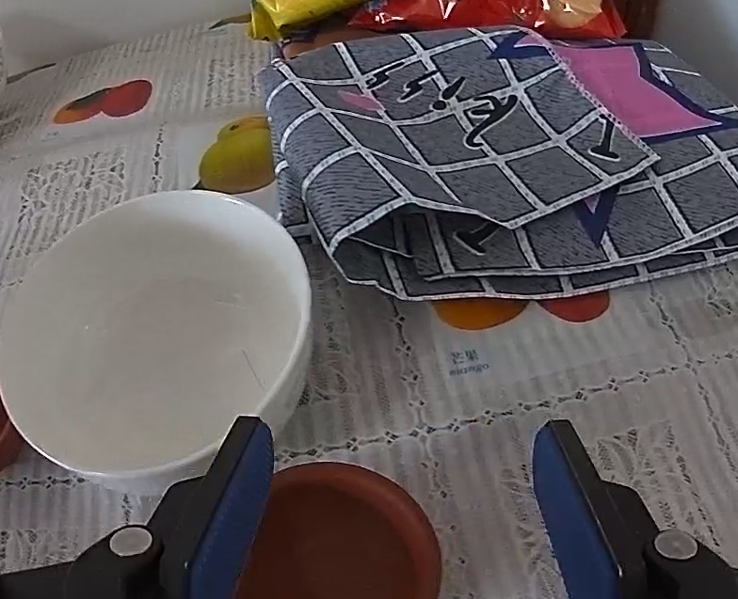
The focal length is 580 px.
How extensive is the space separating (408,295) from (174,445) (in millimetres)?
114

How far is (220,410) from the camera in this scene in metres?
0.23

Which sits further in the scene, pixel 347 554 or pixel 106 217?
pixel 106 217

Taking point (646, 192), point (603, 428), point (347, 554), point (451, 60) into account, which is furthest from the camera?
point (451, 60)

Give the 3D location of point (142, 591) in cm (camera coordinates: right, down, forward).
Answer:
(-3.2, 4.1, 7.0)

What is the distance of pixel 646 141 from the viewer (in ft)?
0.92

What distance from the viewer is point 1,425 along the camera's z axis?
0.730 feet

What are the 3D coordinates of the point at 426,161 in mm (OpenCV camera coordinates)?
(27, -66, 271)

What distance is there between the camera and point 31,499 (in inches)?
8.37

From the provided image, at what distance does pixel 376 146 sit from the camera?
0.25m

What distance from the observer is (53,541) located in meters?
0.20

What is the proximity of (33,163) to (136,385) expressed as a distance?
0.722 feet

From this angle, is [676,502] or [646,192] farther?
[646,192]

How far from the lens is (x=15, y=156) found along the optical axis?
0.36m

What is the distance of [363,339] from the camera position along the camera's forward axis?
0.828 feet

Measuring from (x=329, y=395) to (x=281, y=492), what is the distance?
6.2 centimetres

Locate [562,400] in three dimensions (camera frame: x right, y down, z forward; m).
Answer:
(0.079, 0.042, 0.226)

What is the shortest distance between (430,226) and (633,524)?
19.4cm

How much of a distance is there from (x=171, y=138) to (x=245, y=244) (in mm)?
173

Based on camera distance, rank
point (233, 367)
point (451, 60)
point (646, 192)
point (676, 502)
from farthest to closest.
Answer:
point (451, 60), point (646, 192), point (233, 367), point (676, 502)

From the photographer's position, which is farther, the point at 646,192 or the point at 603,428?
the point at 646,192

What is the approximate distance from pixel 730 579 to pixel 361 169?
7.74 inches

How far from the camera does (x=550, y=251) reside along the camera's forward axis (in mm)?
254
